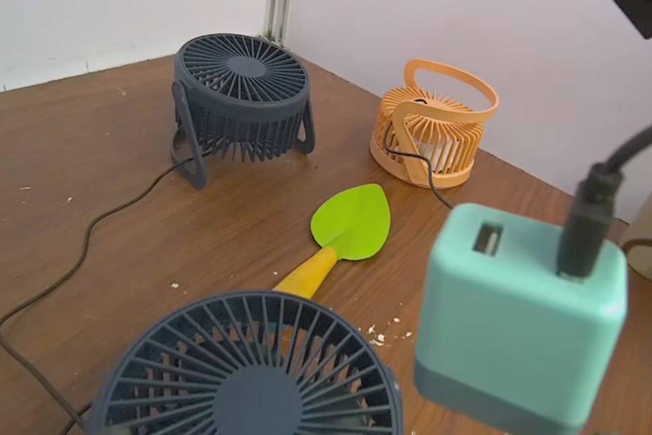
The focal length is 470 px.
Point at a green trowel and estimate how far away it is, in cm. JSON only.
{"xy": [352, 222], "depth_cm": 44.8}
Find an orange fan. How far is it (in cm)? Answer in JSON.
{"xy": [435, 131], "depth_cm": 51.2}
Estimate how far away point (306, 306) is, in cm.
23.8
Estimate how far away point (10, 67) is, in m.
0.529
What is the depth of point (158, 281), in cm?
35.5
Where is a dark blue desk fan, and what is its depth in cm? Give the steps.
Pixel: (257, 410)
Edge pixels: (89, 425), (403, 425)
Apparent size = 403 − 89 = 314 px
True size ≈ 12.3 cm
Depth = focal length × true size ÷ apparent size = 470 × 12.3 ÷ 314 = 18.4 cm
